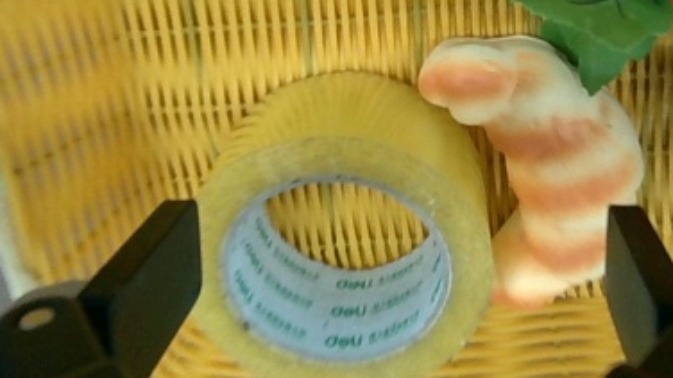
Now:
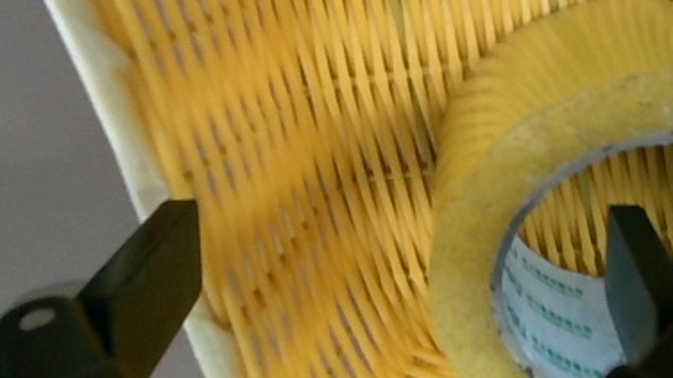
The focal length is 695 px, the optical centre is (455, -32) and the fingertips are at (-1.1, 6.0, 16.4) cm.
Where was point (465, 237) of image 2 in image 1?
[202, 229]
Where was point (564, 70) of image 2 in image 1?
[285, 125]
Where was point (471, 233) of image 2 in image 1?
[205, 228]
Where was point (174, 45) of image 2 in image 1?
[19, 82]
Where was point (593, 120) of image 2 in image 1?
[285, 163]
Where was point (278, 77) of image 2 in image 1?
[104, 104]
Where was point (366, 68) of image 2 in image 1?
[173, 102]
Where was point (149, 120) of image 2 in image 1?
out of view
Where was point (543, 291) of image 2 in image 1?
[284, 273]
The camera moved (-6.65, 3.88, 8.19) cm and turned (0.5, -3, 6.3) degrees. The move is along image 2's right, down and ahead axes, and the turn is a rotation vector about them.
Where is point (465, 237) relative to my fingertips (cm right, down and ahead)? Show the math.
Same point in image 1: (202, 229)
Lens distortion: small
With the camera's turn undone = (202, 229) rotated by (-0.5, 3, -6.3) degrees = (271, 256)
Disparity in x = 271 - 465 = -194 px
Pixels from centre = 271 - 455 = -184 px
Depth = (focal length * move right - pixels from centre * move ahead) / disparity = (695 * (-6.65) - (-184) * 8.19) / (-194) = (-4621.75 - (-1506.96)) / (-194) = -3114.79 / (-194) = 16.1 cm
Right of the camera = (x - centre x) * depth / focal length = (465 - 455) * 16.1 / 695 = 0.2 cm
Down from the camera = (y - centre y) * depth / focal length = (237 - (-32)) * 16.1 / 695 = 6.2 cm
From the fingertips = (right, down, depth) - fingertips = (0.2, 6.2, 16.1) - (-1.1, 6.0, 16.4) = (1.3, 0.2, -0.3) cm
Between the fingers? yes
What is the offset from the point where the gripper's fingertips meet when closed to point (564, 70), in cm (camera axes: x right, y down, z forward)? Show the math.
Same point in image 1: (285, 125)
Lens distortion: small
With the camera's turn undone = (285, 125) rotated by (-0.5, 3, -6.3) degrees = (341, 145)
Disparity in x = 341 - 564 = -223 px
Pixels from centre = 341 - 455 = -114 px
Depth = (focal length * move right - pixels from centre * move ahead) / disparity = (695 * (-6.65) - (-114) * 8.19) / (-223) = (-4621.75 - (-933.66)) / (-223) = -3688.09 / (-223) = 16.5 cm
Right of the camera = (x - centre x) * depth / focal length = (564 - 455) * 16.5 / 695 = 2.6 cm
Down from the camera = (y - centre y) * depth / focal length = (70 - (-32)) * 16.5 / 695 = 2.4 cm
From the fingertips = (right, down, depth) - fingertips = (2.6, 2.4, 16.5) - (-1.1, 6.0, 16.4) = (3.7, -3.6, 0.1) cm
Between the fingers? no
